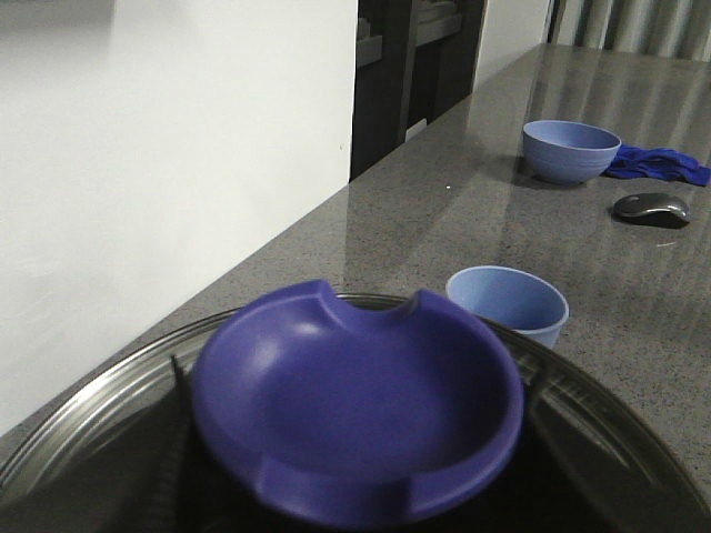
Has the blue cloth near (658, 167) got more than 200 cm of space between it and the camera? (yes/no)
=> No
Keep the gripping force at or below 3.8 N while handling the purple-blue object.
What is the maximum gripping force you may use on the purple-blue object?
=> The gripping force must not go above 3.8 N.
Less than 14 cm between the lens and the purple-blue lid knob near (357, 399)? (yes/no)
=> Yes
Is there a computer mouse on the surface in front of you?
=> Yes, there is.
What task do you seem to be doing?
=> Gripping or handling a purple-blue object
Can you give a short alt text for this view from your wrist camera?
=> A purple-blue object fills the foreground, with household items on a speckled grey surface behind it.
